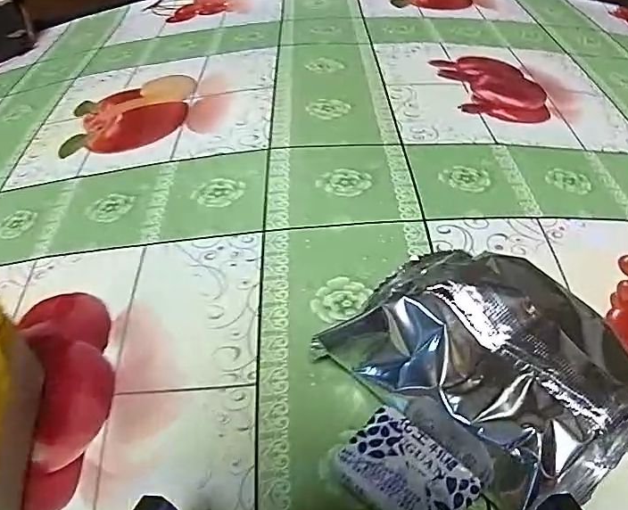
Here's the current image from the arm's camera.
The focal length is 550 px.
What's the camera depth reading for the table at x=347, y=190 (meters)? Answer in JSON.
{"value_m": 0.224}
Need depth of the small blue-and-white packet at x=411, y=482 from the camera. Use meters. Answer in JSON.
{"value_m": 0.117}
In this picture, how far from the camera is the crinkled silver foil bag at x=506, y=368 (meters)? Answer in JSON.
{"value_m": 0.129}
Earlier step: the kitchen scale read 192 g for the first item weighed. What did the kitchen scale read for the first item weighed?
192 g
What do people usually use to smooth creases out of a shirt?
A clothes iron
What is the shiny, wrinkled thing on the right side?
It is a silver foil pouch.
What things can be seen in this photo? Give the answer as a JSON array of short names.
["silver foil pouch", "small blue-and-white packet", "patterned tablecloth", "yellow and tan object at the left edge", "dark object in the top left corner"]
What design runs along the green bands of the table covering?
Pale flower shapes with lacy edging
